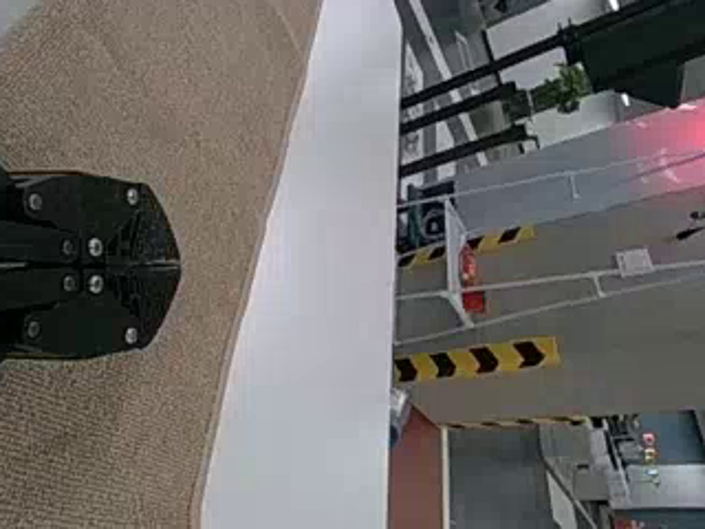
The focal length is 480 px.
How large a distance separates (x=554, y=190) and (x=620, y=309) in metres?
0.75

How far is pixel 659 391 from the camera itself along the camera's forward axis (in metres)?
2.19

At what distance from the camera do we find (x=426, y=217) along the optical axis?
9.177 feet

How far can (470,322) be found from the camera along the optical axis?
214.7 centimetres

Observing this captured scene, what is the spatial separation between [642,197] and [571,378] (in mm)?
885

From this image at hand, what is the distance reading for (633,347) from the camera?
1910mm

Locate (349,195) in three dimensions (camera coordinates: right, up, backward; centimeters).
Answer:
(-0.4, 7.1, -48.7)

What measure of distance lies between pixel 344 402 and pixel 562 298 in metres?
1.94

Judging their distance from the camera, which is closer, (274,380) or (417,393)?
(274,380)

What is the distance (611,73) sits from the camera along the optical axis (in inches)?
74.60

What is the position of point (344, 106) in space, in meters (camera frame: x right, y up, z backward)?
(-0.009, 0.174, -0.527)

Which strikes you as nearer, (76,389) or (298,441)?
(76,389)

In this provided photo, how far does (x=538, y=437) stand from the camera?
6.01 m

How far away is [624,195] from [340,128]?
217.6 centimetres

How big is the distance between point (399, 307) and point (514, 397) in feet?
2.35

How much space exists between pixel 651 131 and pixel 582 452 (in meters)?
4.94

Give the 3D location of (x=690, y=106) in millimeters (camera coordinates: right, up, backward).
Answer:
(1677, 783, -2395)

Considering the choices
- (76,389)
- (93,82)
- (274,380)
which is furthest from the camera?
(274,380)

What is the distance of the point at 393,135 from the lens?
2.130 feet

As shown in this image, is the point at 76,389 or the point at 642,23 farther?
the point at 642,23

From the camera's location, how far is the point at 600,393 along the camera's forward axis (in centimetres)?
226.0

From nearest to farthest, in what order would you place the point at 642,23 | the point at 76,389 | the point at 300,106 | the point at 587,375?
1. the point at 76,389
2. the point at 300,106
3. the point at 642,23
4. the point at 587,375

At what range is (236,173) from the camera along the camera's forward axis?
1.048 feet
